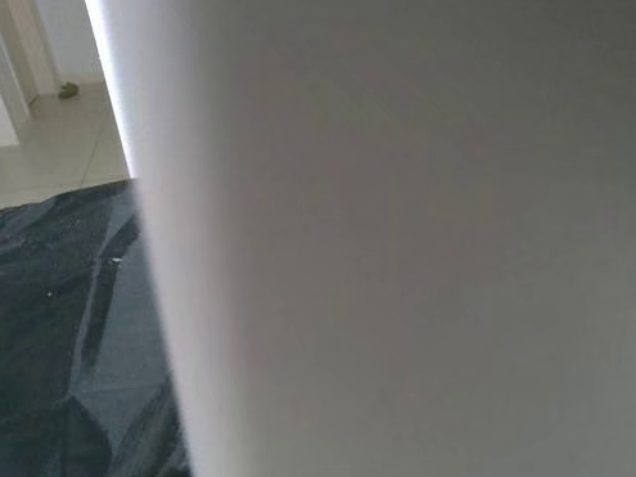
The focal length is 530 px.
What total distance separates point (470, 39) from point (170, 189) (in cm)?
3.0

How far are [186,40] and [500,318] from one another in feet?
0.13

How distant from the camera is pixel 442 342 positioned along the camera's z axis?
0.174 feet

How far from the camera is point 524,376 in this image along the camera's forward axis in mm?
53

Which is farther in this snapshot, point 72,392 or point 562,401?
point 72,392

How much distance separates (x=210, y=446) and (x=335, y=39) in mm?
46

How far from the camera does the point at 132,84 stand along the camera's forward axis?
4.9 cm

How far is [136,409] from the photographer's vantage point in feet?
0.82

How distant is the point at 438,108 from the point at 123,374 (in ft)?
0.87

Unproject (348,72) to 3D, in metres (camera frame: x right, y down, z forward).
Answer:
(0.003, -0.014, 0.045)

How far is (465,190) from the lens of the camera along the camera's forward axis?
0.156 feet

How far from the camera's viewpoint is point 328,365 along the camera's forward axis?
0.182 feet

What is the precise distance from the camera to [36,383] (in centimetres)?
26.8

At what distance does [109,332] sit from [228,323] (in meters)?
0.27

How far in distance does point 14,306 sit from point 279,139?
0.34m

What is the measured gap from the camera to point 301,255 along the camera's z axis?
51 millimetres

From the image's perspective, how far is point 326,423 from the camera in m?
0.06

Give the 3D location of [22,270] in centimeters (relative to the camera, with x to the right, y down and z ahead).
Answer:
(-20.1, 2.2, 35.9)

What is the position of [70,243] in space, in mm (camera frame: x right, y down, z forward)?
(-178, 4, 379)

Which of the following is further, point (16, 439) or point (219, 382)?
point (16, 439)

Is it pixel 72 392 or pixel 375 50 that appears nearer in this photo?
pixel 375 50
